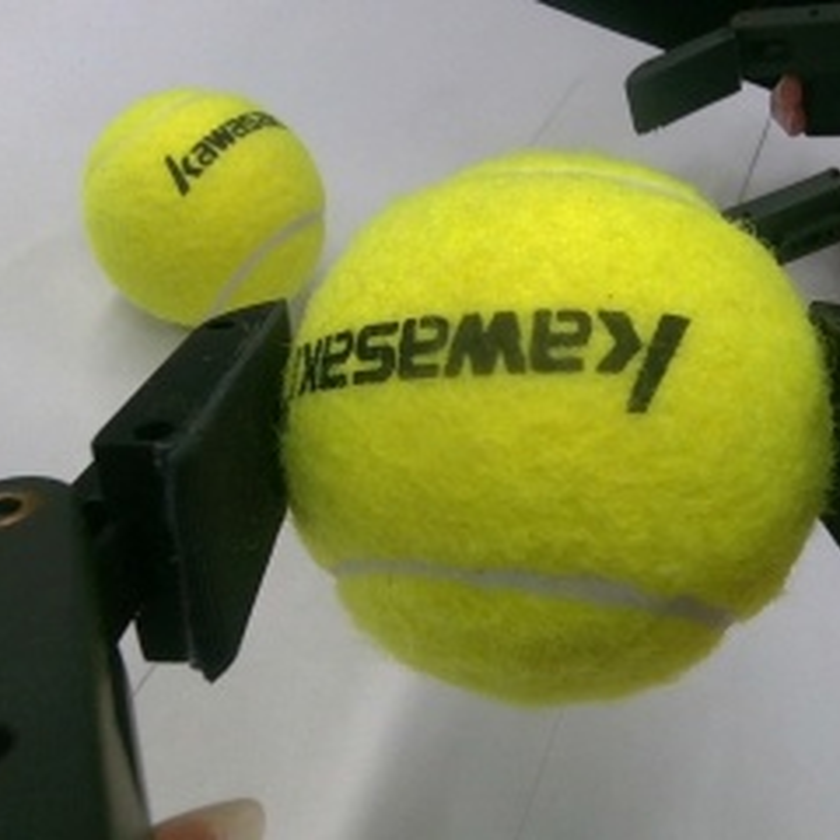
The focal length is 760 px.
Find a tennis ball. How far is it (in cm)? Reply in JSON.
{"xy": [204, 201], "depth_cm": 18.8}
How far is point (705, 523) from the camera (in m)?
0.066
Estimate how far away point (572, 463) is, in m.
0.064
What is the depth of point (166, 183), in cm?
18.6
